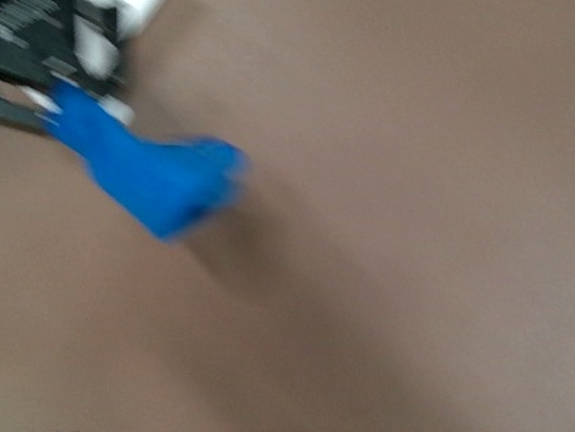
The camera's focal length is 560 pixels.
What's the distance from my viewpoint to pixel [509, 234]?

approx. 48.0 centimetres

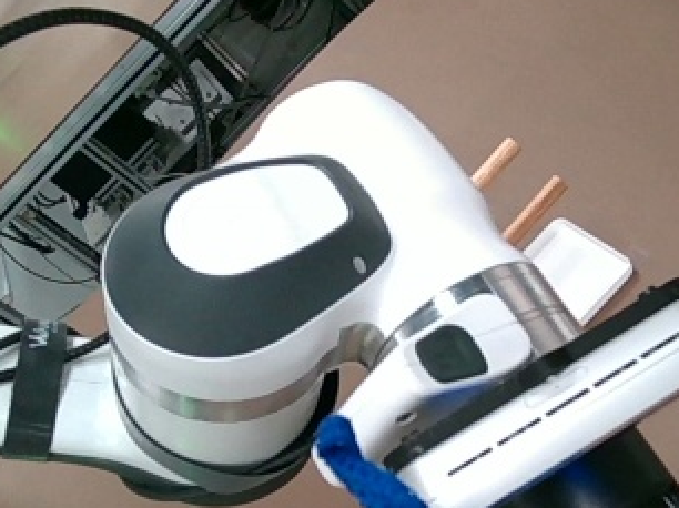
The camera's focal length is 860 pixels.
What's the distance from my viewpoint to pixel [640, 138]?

approx. 78.6 centimetres

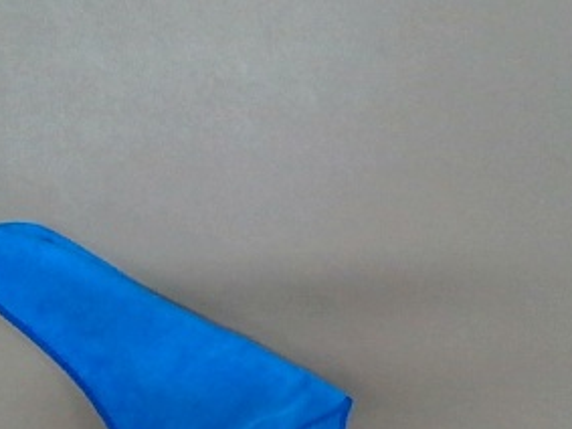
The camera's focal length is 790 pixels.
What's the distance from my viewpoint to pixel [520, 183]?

approx. 54.5 centimetres

